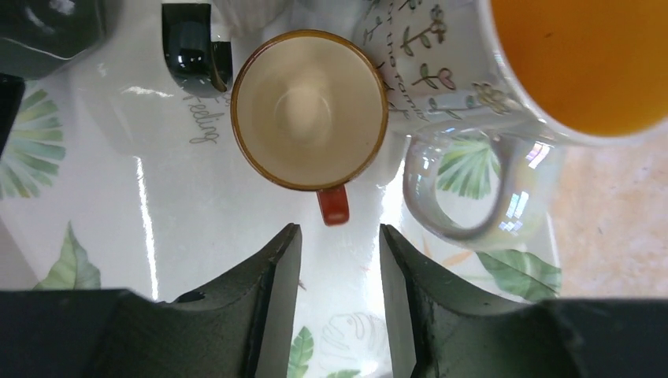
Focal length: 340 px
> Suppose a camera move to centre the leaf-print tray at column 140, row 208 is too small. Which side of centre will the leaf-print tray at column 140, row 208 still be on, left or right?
Left
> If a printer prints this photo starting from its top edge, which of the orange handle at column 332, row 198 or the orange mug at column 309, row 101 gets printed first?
The orange mug
